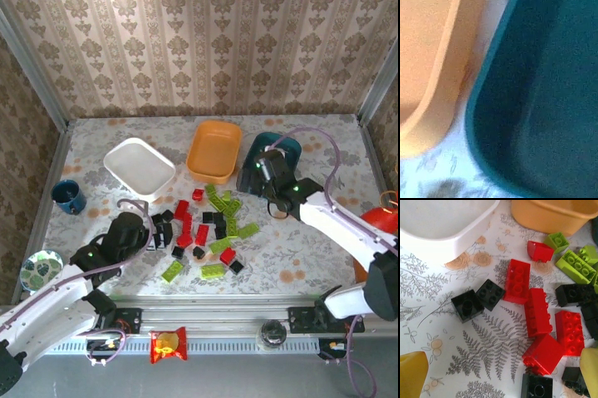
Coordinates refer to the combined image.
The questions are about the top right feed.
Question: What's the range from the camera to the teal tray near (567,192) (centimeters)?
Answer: Roughly 24.8 centimeters.

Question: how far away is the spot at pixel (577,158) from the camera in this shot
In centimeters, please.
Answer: I'd say 25.6 centimeters.

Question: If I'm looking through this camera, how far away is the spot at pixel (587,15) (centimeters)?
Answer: 30.0 centimeters, roughly.

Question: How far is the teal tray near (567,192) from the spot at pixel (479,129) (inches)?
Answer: approx 3.0 inches

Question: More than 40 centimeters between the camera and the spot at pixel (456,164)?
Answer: no

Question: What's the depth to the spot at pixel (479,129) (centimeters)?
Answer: The camera is 22.0 centimeters from the spot at pixel (479,129).

